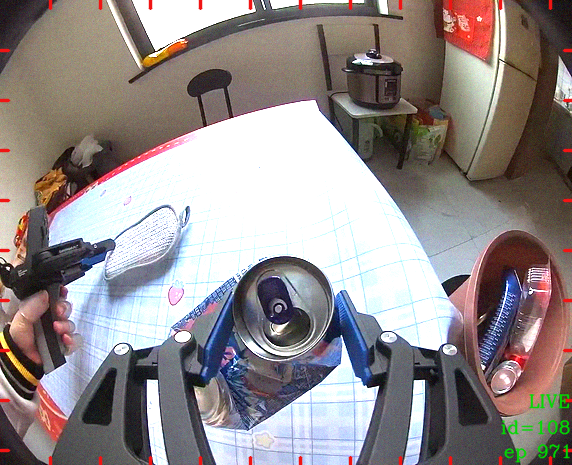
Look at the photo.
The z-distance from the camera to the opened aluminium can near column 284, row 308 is 10.1 cm.
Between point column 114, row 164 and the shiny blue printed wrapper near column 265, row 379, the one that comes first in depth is the shiny blue printed wrapper near column 265, row 379.
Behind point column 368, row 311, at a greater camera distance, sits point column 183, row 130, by 97.8 cm.
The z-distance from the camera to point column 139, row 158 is 46.4 cm.
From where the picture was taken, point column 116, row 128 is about 95.4 cm away.
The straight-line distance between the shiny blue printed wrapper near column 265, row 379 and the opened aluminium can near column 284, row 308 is 5.0 cm.
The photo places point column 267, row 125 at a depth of 36.9 cm.
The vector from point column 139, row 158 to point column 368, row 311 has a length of 60.7 cm.
